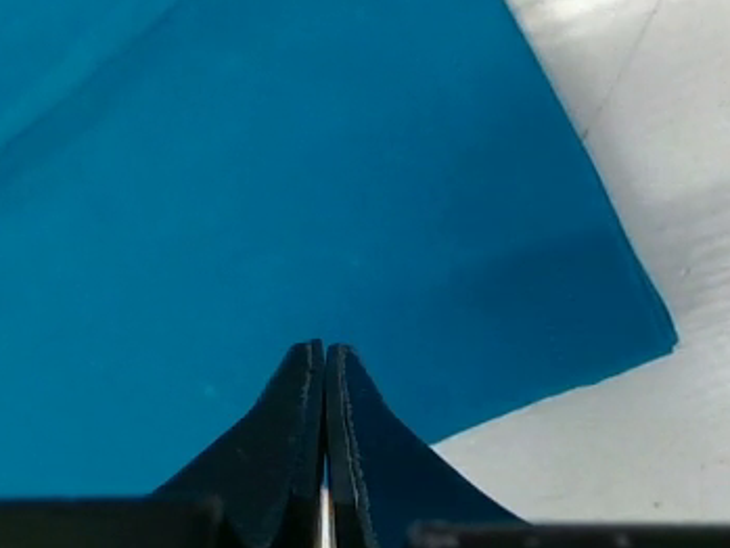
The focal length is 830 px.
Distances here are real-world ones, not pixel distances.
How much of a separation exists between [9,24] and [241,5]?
64mm

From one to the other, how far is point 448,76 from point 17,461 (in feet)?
0.54

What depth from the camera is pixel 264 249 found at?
7.84 inches

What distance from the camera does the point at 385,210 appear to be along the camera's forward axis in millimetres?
189

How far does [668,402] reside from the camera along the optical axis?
0.18m

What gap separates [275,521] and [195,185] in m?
0.14

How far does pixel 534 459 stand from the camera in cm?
19.4

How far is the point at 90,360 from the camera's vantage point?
22.1cm

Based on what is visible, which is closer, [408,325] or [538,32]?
[538,32]

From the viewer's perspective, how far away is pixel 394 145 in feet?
0.60

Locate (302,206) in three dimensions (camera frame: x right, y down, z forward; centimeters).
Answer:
(-1.5, -1.6, 19.4)

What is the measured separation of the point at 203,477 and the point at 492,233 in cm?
11.2

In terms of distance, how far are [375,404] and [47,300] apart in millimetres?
138

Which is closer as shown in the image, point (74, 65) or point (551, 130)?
point (551, 130)

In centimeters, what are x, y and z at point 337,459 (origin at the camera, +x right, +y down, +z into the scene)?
(-0.3, 2.1, 9.3)

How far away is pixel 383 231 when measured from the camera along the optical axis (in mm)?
190

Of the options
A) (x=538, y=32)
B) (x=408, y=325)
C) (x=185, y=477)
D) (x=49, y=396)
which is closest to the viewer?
(x=185, y=477)

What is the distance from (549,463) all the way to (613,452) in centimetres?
1.5

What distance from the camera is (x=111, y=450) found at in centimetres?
22.7

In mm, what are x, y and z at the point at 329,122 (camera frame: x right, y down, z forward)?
(-8, -34, 187)

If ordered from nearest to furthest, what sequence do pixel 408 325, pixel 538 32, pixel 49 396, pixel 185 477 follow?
pixel 185 477 → pixel 538 32 → pixel 408 325 → pixel 49 396

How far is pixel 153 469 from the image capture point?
0.735ft
